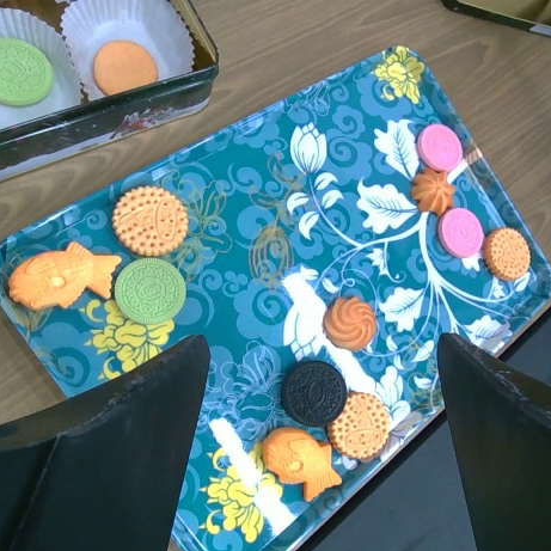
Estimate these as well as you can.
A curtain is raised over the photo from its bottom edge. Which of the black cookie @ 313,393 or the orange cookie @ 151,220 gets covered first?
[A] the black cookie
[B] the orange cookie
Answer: A
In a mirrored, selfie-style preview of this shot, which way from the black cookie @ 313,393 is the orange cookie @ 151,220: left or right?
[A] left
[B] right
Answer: B
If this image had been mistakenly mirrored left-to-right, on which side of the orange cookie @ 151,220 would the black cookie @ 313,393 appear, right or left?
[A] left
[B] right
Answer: A
